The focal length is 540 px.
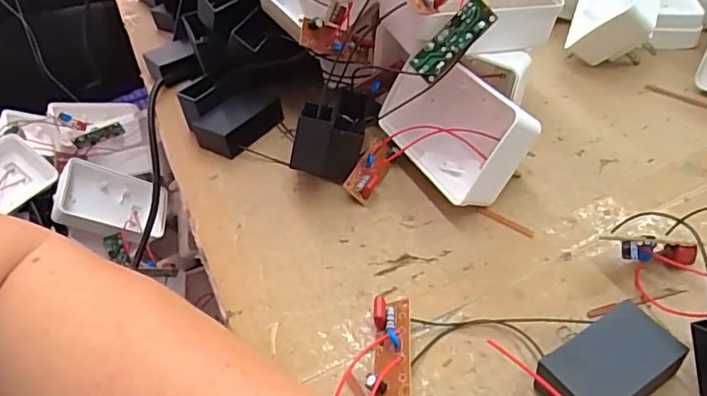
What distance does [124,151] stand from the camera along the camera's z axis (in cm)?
53.6

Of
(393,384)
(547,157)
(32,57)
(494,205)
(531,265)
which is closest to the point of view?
(393,384)

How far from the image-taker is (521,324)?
220 millimetres

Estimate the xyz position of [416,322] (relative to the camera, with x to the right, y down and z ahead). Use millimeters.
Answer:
(27, 53, 229)

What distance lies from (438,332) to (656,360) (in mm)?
83

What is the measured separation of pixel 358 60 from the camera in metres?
0.331

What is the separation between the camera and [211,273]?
269 mm

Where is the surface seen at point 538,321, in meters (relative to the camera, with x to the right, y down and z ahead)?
(0.077, 0.051, 0.219)

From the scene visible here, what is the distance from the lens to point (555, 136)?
0.317 metres

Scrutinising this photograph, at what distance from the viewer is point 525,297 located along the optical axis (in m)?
0.236

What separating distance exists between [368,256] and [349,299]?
2.6cm

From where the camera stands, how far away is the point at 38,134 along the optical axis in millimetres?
600

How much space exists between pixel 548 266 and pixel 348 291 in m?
0.094

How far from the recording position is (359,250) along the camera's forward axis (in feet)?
0.874

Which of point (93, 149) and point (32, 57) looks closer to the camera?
point (93, 149)

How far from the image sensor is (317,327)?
0.237m

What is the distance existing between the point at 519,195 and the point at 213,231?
164mm

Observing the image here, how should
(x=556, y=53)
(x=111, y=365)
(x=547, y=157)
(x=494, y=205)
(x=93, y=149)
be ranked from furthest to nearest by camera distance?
(x=93, y=149)
(x=556, y=53)
(x=547, y=157)
(x=494, y=205)
(x=111, y=365)

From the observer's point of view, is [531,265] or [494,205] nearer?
[531,265]

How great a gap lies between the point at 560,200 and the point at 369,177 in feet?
0.334

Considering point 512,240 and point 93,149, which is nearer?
point 512,240

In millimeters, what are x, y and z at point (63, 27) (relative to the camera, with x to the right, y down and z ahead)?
(-451, -266, 873)

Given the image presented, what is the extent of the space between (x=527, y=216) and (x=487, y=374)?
0.093 meters
